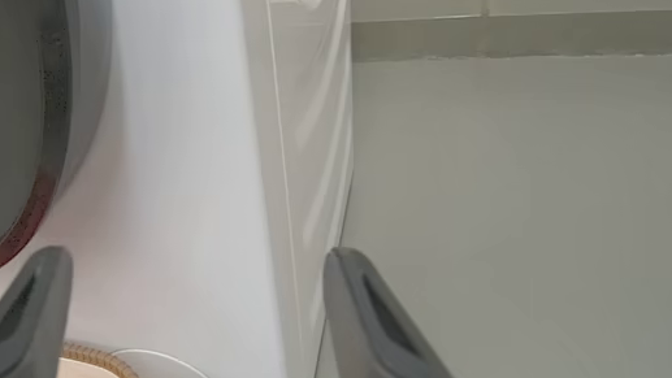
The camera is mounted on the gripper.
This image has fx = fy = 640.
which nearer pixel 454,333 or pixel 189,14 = pixel 189,14
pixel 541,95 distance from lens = 47 in
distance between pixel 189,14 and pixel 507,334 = 21 in
